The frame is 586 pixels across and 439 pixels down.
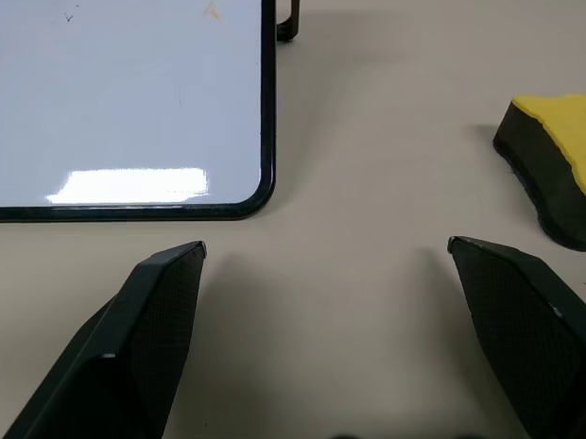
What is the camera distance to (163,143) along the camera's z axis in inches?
4.71

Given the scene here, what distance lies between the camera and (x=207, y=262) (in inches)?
4.42

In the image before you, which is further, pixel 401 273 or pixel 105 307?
pixel 401 273

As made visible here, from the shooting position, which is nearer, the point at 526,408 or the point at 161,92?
the point at 526,408

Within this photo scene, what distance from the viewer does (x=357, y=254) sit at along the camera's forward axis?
0.115 metres

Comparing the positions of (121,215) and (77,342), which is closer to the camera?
(77,342)

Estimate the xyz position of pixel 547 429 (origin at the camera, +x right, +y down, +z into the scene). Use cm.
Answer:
(4.5, 3.7, 6.6)

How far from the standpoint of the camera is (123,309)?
0.064 metres

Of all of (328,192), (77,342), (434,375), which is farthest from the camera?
(328,192)

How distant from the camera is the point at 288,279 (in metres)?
0.110

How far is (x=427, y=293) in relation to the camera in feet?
0.351

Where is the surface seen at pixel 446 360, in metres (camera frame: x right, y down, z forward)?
(0.039, 0.036, 0.094)

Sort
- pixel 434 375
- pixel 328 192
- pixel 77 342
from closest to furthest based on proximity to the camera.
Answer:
1. pixel 77 342
2. pixel 434 375
3. pixel 328 192

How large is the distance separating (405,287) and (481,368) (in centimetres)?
2.8

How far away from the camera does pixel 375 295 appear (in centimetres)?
10.7

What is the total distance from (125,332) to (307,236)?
0.068 m

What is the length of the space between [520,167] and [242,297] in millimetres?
110

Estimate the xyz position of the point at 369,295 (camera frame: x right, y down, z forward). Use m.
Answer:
(0.022, 0.022, 0.107)

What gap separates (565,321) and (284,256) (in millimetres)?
72

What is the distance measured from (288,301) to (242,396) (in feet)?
0.091

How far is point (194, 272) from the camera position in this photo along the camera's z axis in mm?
89

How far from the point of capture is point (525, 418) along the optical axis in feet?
0.231

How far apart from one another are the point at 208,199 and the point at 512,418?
99 mm
